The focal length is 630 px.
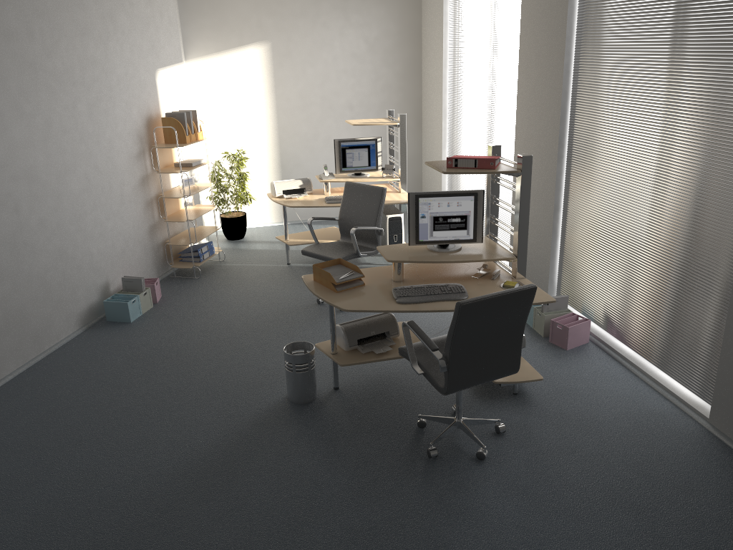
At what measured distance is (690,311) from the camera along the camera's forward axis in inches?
159

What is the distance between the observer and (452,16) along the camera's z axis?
7.45 meters

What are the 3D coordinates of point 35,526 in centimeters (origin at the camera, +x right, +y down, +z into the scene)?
(-170, 129, 326)

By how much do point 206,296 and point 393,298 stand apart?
2.74 m

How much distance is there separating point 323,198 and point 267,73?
86.6 inches

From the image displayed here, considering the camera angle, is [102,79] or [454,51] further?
[454,51]

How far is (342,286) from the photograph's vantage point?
13.9ft

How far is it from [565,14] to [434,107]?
3221 mm

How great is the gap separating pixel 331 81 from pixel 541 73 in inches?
137

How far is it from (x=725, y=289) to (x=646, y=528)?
59.0 inches

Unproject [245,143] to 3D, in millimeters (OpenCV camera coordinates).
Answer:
(-1549, -1687, 8153)

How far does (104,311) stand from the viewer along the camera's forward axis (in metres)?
5.83

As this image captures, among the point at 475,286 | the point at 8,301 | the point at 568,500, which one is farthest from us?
the point at 8,301

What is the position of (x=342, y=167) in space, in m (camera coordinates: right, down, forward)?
(-0.26, -1.16, 6.91)

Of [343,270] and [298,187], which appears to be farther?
[298,187]

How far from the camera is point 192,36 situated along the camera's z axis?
7601 millimetres

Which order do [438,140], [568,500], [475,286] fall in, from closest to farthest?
[568,500]
[475,286]
[438,140]

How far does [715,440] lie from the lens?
3748 millimetres

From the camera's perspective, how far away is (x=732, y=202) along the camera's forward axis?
359 centimetres

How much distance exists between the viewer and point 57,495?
348cm

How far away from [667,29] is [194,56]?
5.55 meters

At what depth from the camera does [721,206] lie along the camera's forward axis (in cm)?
368

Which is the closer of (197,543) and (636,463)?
(197,543)
